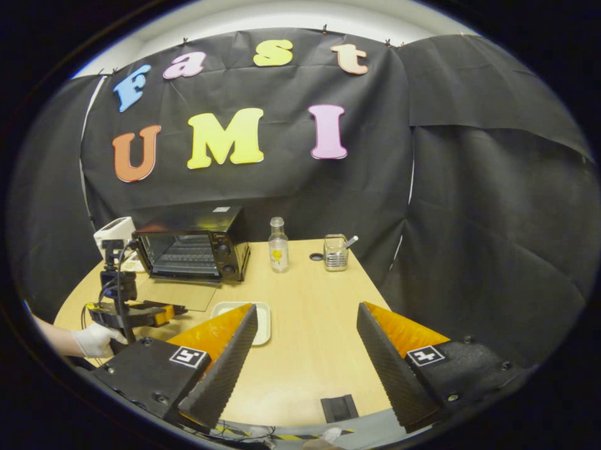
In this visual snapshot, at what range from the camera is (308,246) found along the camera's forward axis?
81.7 centimetres

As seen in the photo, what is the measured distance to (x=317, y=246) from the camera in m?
0.815

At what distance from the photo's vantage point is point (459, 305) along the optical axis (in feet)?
2.015

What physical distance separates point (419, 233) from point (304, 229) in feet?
1.982

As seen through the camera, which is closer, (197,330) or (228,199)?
(197,330)

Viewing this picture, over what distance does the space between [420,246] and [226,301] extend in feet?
3.069

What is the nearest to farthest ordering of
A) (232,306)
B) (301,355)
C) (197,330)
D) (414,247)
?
(197,330)
(301,355)
(232,306)
(414,247)

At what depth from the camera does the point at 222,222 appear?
55.2 centimetres

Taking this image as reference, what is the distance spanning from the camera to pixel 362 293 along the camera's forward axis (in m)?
0.522

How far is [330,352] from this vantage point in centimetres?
33.5

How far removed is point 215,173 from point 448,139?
1081 millimetres

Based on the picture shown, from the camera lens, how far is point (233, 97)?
0.720m

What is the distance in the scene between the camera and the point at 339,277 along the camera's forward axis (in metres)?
0.607

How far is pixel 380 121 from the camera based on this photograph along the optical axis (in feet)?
2.705

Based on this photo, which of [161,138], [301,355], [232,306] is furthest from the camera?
[161,138]

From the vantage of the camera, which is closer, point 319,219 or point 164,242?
point 164,242

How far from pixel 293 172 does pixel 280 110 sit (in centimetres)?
34.7

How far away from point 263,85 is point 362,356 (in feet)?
3.854

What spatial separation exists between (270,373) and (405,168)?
110.4 centimetres

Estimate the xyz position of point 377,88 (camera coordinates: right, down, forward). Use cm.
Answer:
(39.6, -81.3, 75.1)

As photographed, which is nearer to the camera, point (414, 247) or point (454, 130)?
point (454, 130)

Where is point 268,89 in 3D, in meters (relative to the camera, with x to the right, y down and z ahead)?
(-0.152, -0.729, 0.730)

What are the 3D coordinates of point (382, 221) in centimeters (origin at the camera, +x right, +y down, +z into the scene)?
(43.4, -2.2, 100.9)
